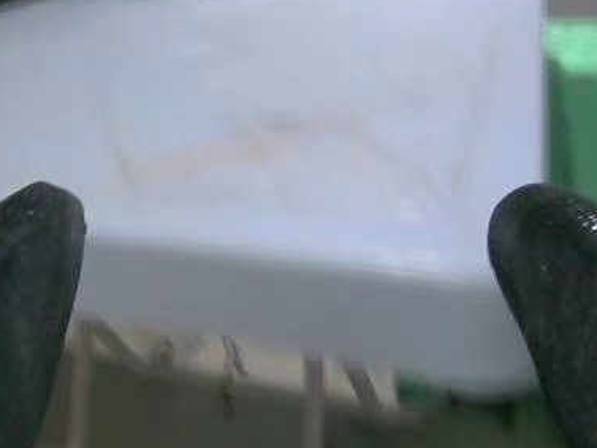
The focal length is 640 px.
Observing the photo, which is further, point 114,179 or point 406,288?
point 114,179

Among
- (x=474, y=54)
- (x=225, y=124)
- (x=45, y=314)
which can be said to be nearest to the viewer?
(x=45, y=314)

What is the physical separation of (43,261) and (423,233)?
0.137 m

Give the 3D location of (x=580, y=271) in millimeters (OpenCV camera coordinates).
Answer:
(34, 6, 82)

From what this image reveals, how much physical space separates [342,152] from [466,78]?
0.396 ft

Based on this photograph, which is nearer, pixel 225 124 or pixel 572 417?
pixel 572 417

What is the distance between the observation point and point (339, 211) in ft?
0.723

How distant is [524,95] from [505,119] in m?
0.036

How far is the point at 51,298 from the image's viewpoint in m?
0.084

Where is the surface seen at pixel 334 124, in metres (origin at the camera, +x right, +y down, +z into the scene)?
(0.017, -0.048, 0.306)

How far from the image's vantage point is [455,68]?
1.234 feet

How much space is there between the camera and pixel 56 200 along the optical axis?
0.303 feet

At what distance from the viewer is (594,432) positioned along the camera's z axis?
79 millimetres

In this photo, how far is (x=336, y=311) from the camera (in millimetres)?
202

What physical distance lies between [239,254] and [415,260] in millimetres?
57

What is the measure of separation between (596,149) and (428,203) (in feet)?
2.529

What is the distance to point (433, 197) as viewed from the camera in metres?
0.224

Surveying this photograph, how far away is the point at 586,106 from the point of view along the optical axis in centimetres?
87.3

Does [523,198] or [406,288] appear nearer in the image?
[523,198]

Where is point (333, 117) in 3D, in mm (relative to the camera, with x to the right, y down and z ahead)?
(16, -52, 314)

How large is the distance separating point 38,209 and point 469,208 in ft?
0.511

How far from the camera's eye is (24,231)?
0.078 meters

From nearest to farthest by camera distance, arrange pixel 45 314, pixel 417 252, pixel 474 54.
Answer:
pixel 45 314
pixel 417 252
pixel 474 54
